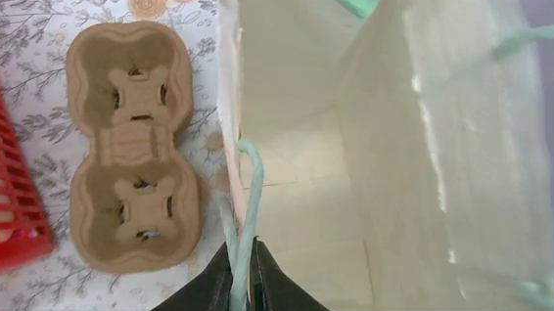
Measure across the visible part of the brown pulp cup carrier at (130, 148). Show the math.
Actual size ≈ 21.2 cm
Edges: (123, 24), (138, 271)
Size in pixels = sqrt((138 - 123)^2 + (271 - 24)^2) = 247 px
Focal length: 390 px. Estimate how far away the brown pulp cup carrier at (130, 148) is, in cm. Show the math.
Depth = focal length * actual size / size in pixels = 390 * 21.2 / 247 = 33.5 cm
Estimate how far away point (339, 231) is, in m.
0.363
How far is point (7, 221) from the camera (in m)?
0.300
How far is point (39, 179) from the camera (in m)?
0.382
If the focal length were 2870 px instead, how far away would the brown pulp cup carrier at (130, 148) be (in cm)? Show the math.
Depth = focal length * actual size / size in pixels = 2870 * 21.2 / 247 = 246.3 cm
